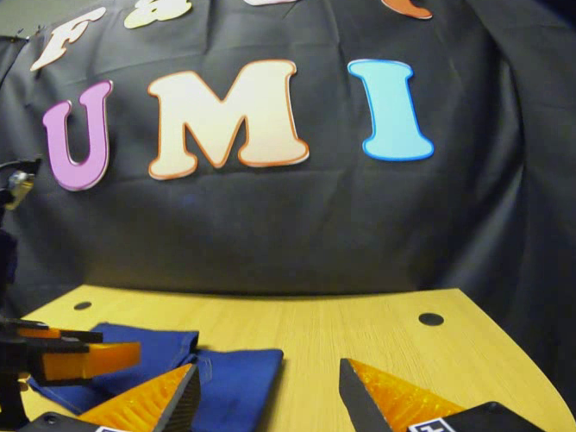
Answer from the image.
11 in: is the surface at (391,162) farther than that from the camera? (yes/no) yes
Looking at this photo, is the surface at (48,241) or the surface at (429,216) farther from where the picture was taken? the surface at (48,241)
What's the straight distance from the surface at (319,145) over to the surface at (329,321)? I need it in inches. ~18.1 in
